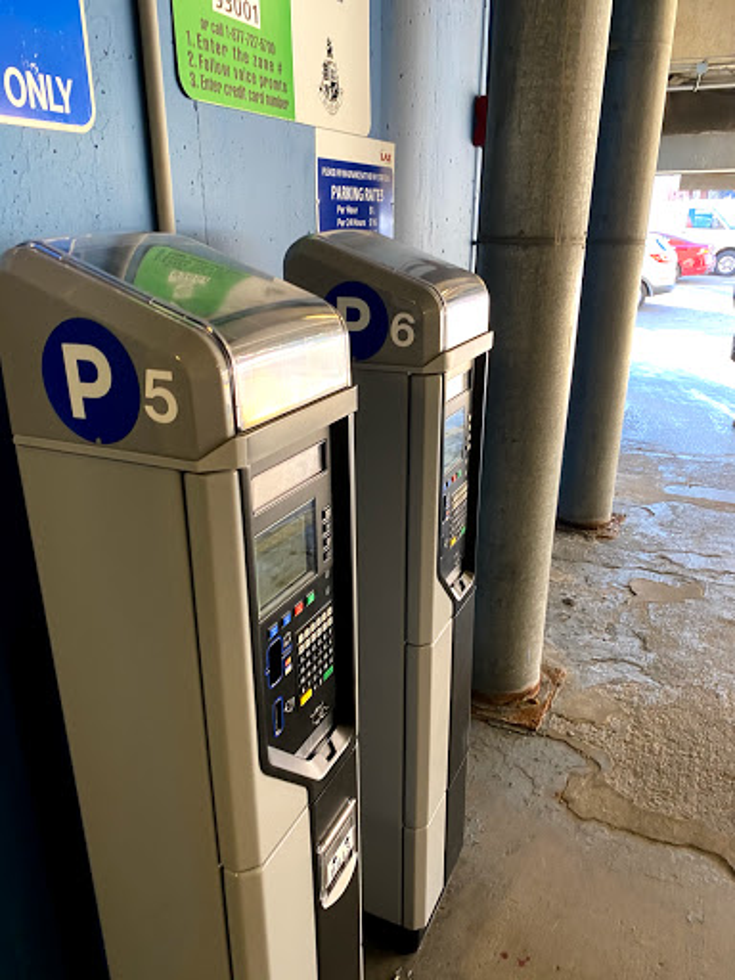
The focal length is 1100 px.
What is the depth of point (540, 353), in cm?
302.4
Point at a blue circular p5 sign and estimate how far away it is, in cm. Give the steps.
Position in the image: (90, 381)
Endpoints: (66, 320), (117, 441)
Apparent span = sqrt((117 - 66)^2 + (441 - 320)^2) = 131 px
Physical span ≈ 18.2 cm
Depth = focal length * physical span / apparent span = 1100 * 18.2 / 131 = 152.8 cm
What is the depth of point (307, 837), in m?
1.833
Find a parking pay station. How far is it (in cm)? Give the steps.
Position in the image: (412, 548)
Endpoints: (395, 244), (418, 938)
Apparent span = sqrt((418 - 395)^2 + (938 - 244)^2) = 694 px
Physical span ≈ 142.4 cm
Depth = focal length * physical span / apparent span = 1100 * 142.4 / 694 = 225.7 cm
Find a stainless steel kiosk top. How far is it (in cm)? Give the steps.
Position in the image: (393, 297)
Endpoints: (289, 249), (489, 343)
Apparent span = sqrt((489 - 289)^2 + (343 - 249)^2) = 221 px
Physical span ≈ 42.0 cm
Depth = focal length * physical span / apparent span = 1100 * 42.0 / 221 = 209.0 cm
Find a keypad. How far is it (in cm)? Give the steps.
Position in the image: (314, 653)
Endpoints: (305, 703), (330, 603)
Apparent span = sqrt((330 - 305)^2 + (703 - 603)^2) = 103 px
Physical span ≈ 17.1 cm
Depth = focal length * physical span / apparent span = 1100 * 17.1 / 103 = 182.6 cm
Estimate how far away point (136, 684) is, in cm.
167.7
